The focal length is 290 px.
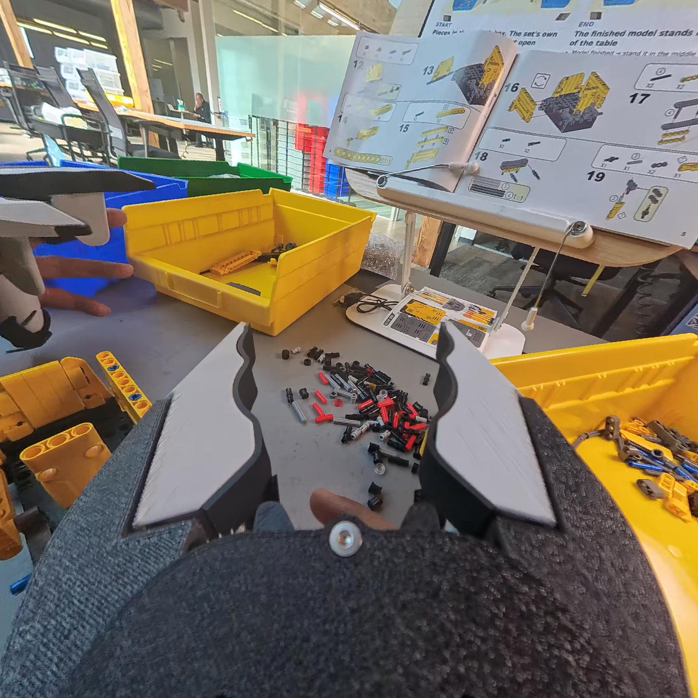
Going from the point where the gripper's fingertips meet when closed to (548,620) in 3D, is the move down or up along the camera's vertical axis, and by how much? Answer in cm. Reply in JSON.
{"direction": "down", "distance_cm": 5.4}

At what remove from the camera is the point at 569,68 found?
0.248m

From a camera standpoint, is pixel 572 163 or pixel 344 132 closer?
pixel 572 163

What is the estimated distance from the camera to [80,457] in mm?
131

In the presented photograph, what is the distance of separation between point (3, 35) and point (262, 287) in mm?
7069

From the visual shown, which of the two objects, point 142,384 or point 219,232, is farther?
point 219,232

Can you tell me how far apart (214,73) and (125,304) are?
6.694 m

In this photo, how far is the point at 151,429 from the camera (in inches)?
3.02

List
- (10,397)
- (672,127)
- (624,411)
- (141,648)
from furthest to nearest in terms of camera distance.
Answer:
(624,411)
(672,127)
(10,397)
(141,648)

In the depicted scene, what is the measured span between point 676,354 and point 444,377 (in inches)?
11.76

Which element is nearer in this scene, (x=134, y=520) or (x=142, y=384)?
(x=134, y=520)

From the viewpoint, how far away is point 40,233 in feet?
0.537

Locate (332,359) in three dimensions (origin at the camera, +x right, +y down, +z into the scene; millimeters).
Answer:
(-18, 12, 325)

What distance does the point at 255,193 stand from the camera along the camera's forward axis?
509 millimetres

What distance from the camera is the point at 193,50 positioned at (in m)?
4.985

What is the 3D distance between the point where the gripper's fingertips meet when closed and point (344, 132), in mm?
316

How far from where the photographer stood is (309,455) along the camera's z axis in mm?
226

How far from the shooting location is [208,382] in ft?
0.305

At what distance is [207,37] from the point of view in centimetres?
460.6

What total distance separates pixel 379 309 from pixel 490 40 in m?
0.284

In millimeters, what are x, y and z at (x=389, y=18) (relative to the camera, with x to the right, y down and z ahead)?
(506, -4087, 3620)

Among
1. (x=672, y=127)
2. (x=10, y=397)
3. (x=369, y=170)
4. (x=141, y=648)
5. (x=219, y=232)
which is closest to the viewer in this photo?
(x=141, y=648)

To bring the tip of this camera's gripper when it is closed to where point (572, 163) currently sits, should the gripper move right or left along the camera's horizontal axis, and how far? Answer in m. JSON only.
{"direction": "right", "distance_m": 0.189}

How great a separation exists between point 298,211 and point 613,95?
431 millimetres

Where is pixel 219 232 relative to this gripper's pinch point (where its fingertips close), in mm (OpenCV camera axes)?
(-202, -167, 304)

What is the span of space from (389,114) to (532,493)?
38.6 centimetres

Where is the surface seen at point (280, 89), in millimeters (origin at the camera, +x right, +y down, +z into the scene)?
(-1027, -3903, 4413)
